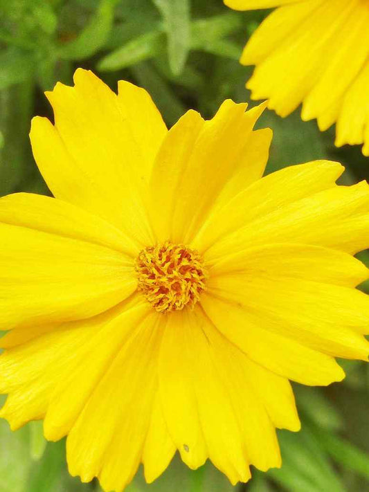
| width across the orange disc floret seen at x=170, y=276 | 10 mm |
| the yellow petal seen at x=98, y=152 est. width | 18 mm |
| Euclidean distance the orange disc floret seen at x=170, y=276 to the yellow petal seen at x=98, y=152 | 19 mm |
